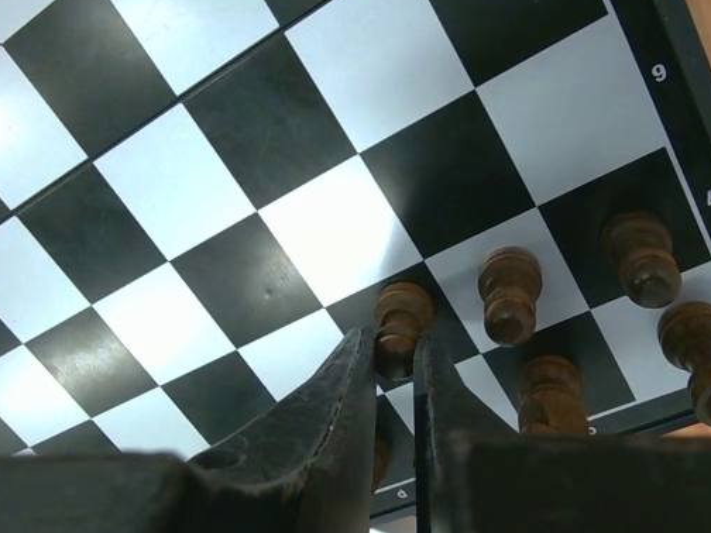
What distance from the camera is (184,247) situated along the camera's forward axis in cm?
16.9

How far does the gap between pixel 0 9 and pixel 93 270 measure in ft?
0.22

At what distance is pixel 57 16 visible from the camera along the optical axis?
14.9 cm

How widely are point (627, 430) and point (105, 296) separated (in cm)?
15.4

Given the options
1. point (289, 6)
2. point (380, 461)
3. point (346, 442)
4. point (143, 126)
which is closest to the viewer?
point (346, 442)

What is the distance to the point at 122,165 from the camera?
0.16 meters

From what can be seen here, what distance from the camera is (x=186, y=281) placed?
0.570 ft

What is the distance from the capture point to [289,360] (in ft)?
0.58

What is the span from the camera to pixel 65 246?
0.584 feet

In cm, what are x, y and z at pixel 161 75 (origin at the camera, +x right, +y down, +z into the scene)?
(-4.5, -4.5, 15.0)

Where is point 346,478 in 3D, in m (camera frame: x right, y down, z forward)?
(-0.001, 0.024, 0.069)

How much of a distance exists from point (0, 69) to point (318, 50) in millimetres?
81

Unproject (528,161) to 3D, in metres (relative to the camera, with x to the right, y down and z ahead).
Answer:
(0.040, -0.024, 0.138)

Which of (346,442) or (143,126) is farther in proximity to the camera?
(143,126)

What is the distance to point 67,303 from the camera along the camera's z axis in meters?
0.19

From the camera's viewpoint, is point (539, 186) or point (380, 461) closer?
point (380, 461)

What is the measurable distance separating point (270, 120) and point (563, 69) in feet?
0.23

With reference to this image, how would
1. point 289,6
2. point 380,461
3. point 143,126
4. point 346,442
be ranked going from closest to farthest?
point 346,442
point 380,461
point 289,6
point 143,126

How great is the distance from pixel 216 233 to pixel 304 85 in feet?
0.15

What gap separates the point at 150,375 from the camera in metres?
0.19

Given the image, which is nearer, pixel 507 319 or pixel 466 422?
pixel 466 422

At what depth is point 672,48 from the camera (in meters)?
0.12

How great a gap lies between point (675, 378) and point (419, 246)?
0.252 ft
